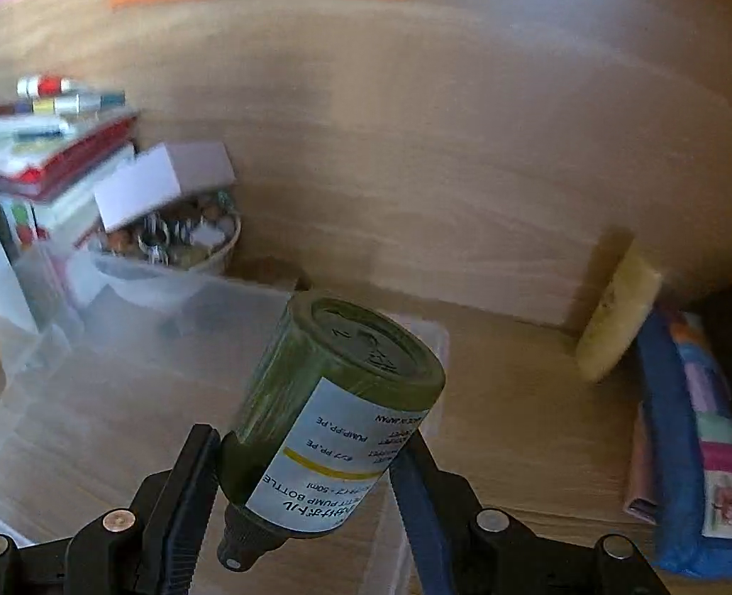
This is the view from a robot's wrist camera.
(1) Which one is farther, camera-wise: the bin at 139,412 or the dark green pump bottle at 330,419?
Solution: The bin.
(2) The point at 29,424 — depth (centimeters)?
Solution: 20.4 centimeters.
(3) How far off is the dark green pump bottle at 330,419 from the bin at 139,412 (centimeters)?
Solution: 19.5 centimeters.
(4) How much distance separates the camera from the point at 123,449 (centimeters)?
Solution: 20.5 centimeters.
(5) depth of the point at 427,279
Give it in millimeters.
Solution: 321 millimeters.
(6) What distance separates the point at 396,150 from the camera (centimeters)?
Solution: 26.8 centimeters.
